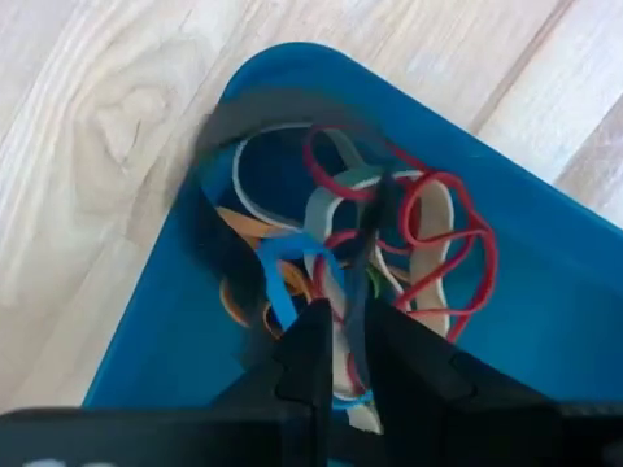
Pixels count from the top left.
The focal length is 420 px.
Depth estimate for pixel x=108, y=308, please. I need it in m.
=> Roughly 0.165 metres.
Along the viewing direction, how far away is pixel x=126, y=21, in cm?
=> Roughly 14.1 centimetres.
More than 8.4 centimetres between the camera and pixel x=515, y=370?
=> Yes.
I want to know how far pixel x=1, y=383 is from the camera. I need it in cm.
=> Roughly 16.7 centimetres.
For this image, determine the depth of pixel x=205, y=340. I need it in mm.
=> Roughly 175 millimetres.
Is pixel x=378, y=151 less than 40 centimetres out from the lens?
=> Yes.
